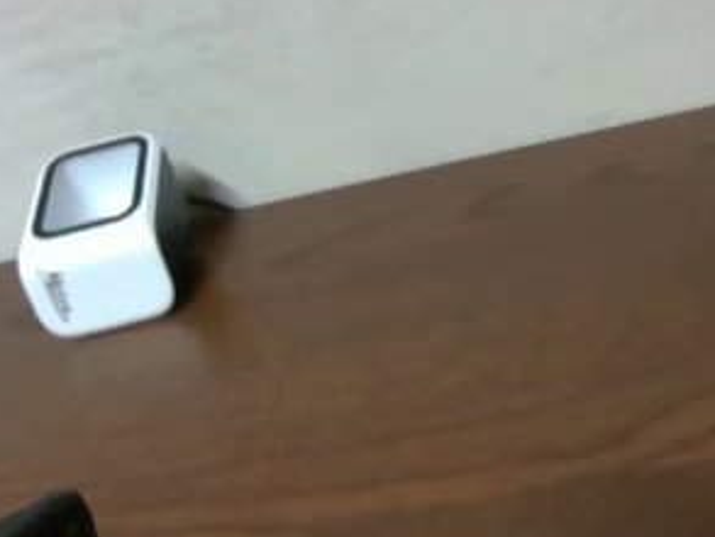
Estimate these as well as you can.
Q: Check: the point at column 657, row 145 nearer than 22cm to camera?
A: no
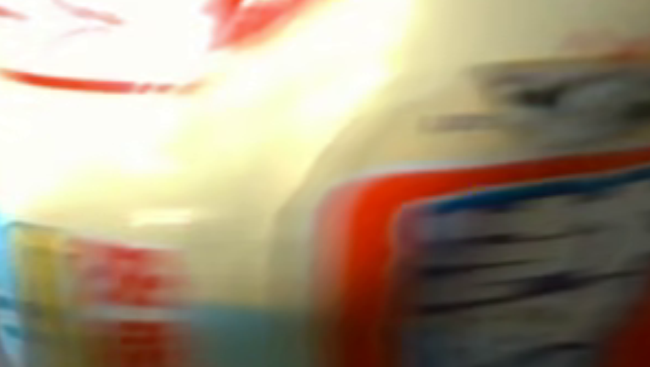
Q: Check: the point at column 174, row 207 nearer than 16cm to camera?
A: yes
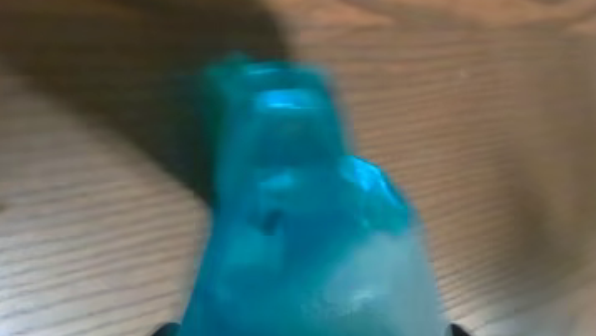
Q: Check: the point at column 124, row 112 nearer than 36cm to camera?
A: yes
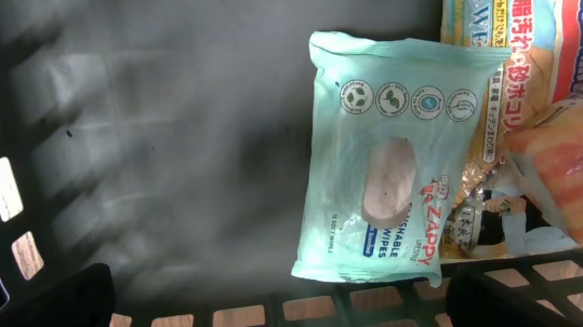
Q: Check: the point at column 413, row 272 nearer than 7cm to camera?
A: no
